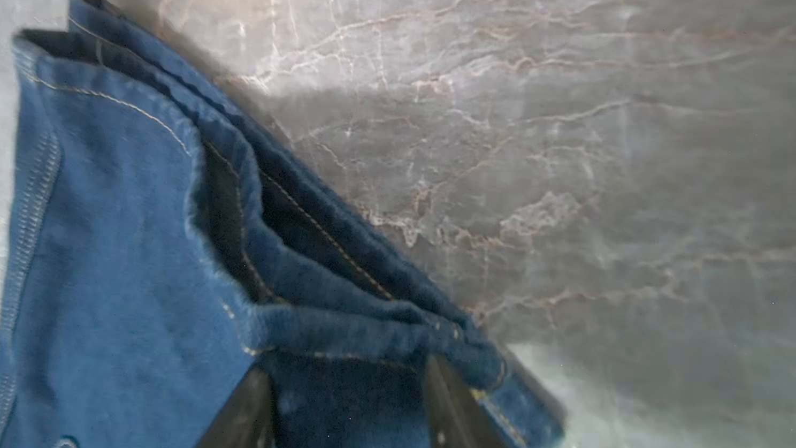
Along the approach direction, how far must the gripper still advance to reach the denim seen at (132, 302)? About 6.4 cm.
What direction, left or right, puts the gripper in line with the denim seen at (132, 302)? Left.
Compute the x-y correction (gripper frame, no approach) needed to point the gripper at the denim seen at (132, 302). Left: 10.5 cm, down: 4.1 cm.
